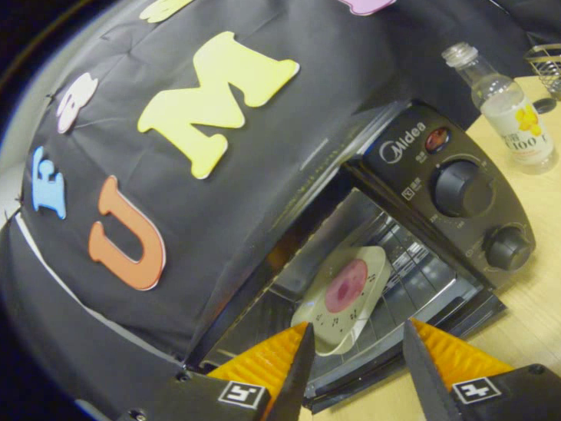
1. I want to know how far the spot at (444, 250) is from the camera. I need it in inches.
5.1 inches
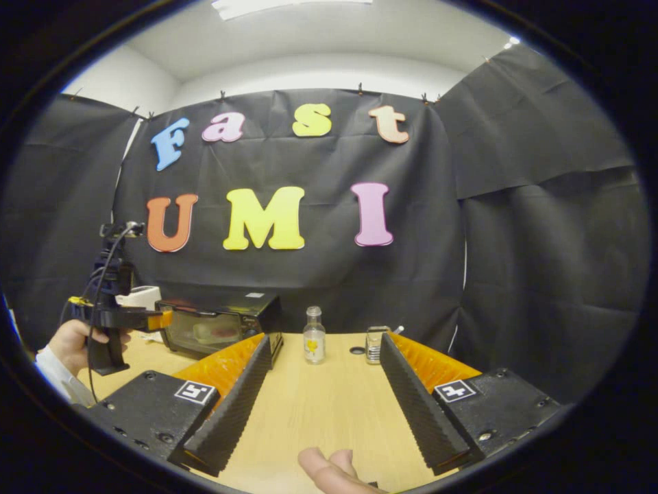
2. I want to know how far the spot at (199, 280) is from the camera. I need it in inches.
34.1 inches
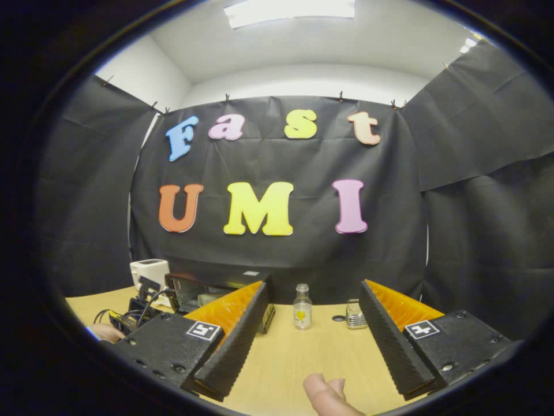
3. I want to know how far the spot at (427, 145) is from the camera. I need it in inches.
29.6 inches
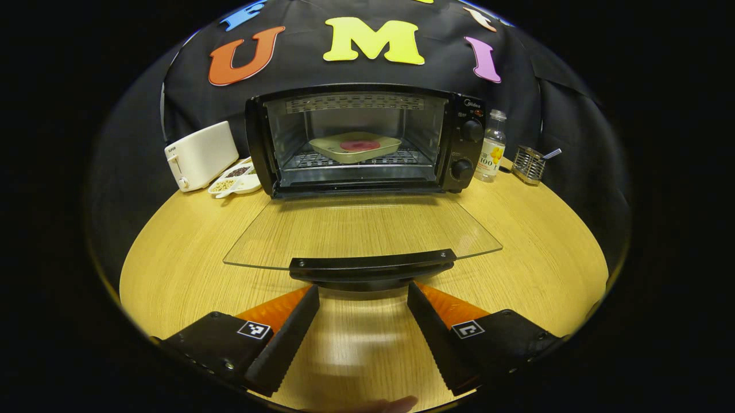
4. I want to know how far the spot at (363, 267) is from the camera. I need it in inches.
5.1 inches
